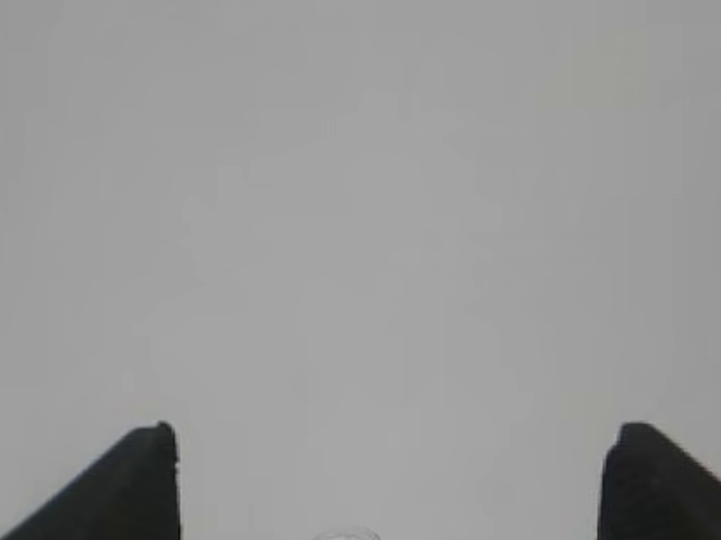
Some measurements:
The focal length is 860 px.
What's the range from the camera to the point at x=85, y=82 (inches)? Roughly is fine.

21 inches

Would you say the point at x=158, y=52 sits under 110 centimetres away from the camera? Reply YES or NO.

YES

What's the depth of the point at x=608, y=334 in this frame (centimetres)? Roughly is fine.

56 centimetres

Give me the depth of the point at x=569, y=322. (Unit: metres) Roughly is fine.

0.56 metres

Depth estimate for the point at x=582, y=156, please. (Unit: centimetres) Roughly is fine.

52 centimetres

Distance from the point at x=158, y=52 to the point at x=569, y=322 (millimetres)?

309 millimetres

